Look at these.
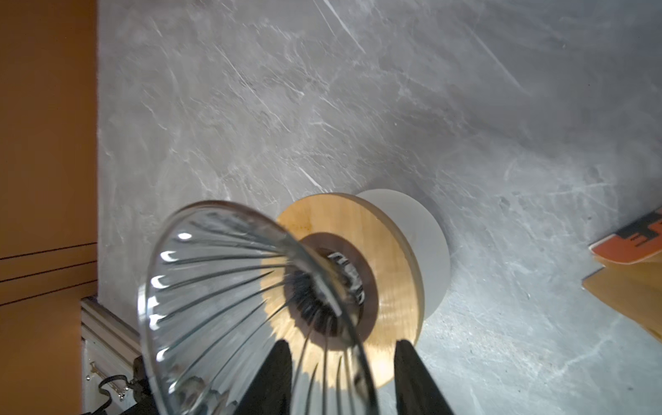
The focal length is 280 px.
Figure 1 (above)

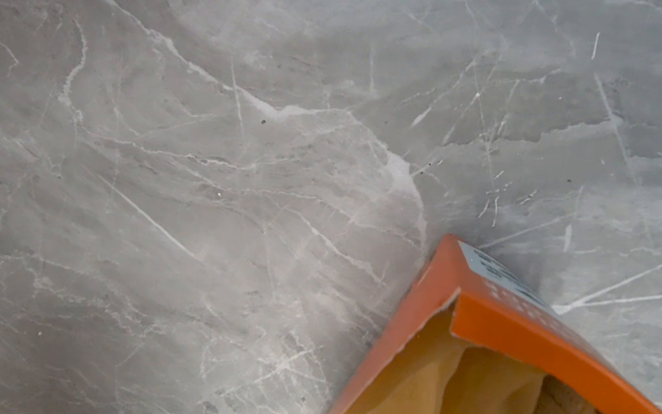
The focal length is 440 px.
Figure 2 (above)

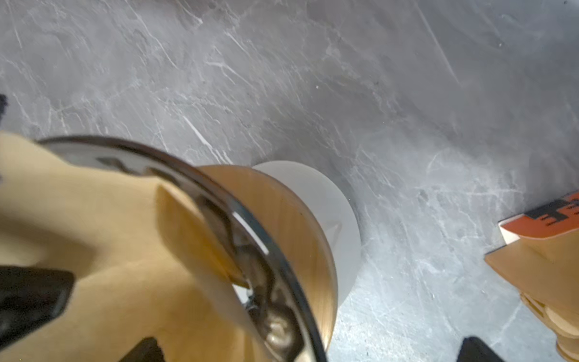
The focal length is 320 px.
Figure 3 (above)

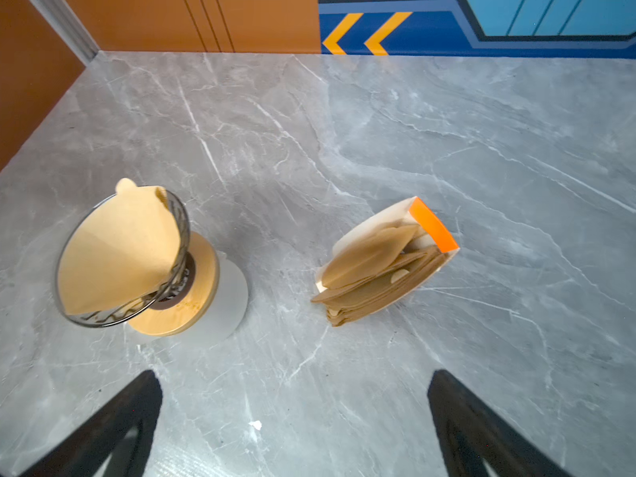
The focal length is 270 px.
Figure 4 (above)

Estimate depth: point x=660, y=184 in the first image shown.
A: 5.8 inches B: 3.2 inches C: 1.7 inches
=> A: 5.8 inches
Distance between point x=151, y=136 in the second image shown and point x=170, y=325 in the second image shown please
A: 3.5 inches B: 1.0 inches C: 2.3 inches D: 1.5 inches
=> A: 3.5 inches
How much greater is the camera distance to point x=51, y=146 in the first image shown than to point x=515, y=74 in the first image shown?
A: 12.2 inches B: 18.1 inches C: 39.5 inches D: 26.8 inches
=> A: 12.2 inches
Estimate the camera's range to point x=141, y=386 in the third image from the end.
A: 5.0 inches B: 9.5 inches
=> B: 9.5 inches
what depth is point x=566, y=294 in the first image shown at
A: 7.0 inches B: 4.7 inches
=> A: 7.0 inches
